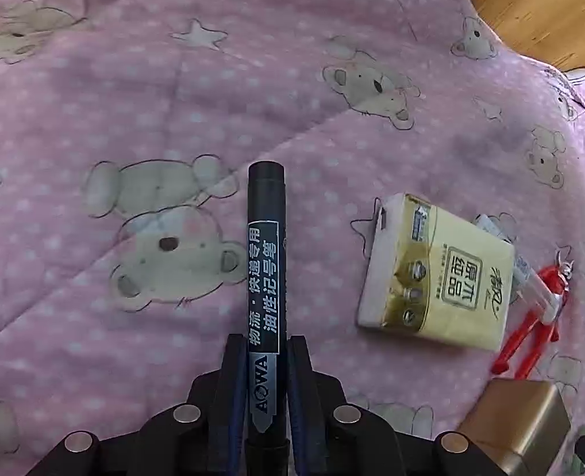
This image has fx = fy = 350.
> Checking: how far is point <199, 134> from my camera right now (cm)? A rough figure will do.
Roughly 13 cm
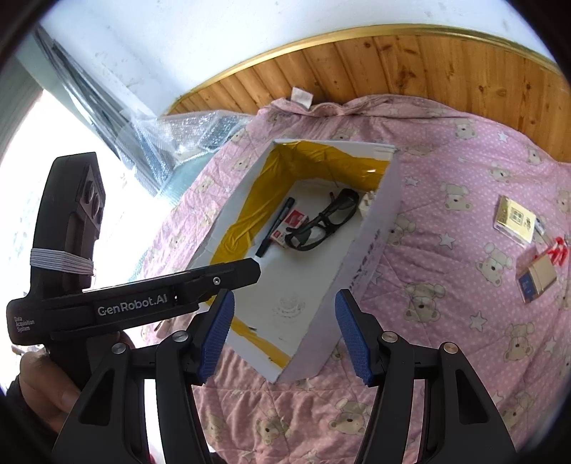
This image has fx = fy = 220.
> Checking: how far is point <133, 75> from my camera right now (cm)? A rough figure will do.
Roughly 63 cm
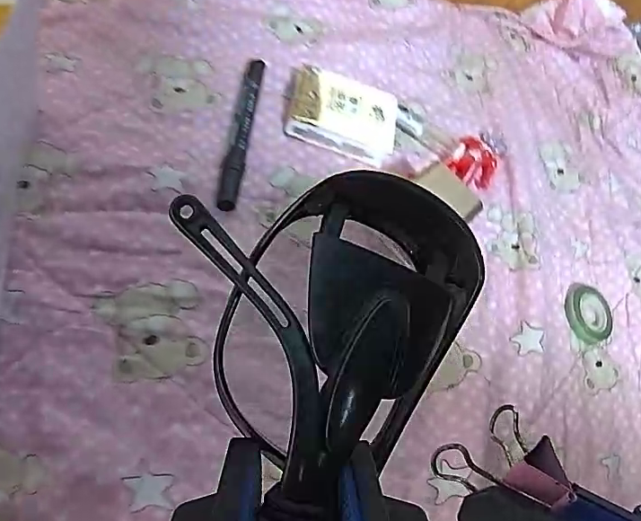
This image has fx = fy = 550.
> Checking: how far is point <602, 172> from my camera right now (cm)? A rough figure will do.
Roughly 51 cm
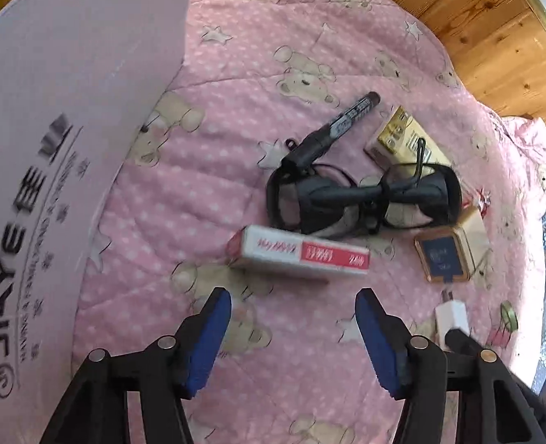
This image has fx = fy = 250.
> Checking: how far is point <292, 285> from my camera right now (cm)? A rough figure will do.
Roughly 15 cm
